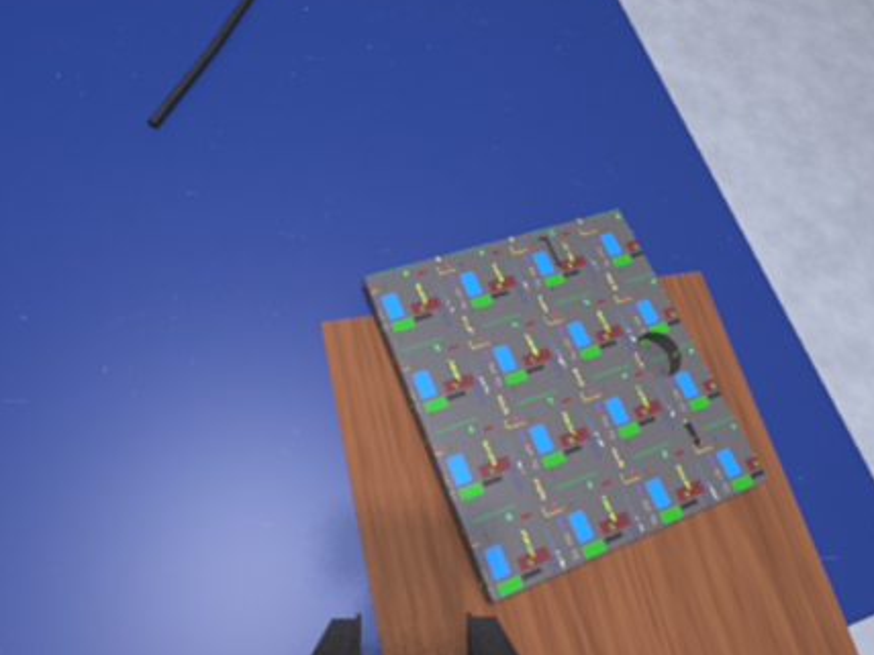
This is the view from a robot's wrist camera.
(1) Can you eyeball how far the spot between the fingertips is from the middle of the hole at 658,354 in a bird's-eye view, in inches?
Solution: ~9.5 in.
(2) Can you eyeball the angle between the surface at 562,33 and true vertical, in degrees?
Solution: ~90°.
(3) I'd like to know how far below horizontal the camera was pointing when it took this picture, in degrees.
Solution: ~63°.
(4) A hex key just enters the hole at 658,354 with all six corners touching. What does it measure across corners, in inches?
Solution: ~1.2 in.
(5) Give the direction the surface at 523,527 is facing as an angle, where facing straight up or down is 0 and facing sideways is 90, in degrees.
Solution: ~0°.
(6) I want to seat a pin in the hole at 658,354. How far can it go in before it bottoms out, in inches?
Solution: ~0.5 in.
